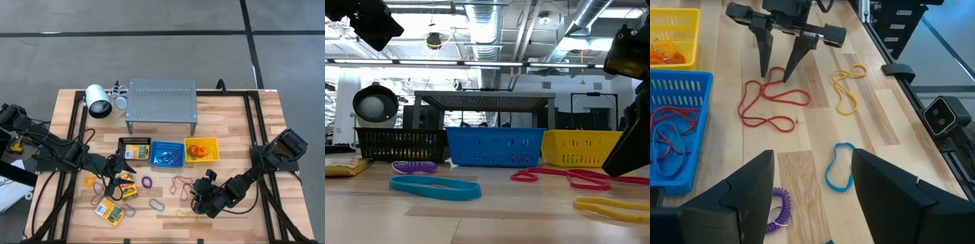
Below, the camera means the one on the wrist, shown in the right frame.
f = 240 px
**Is the purple coil @ column 778, row 208 at a distance of less than 10 centimeters from the tips of the gripper fingers?**
No.

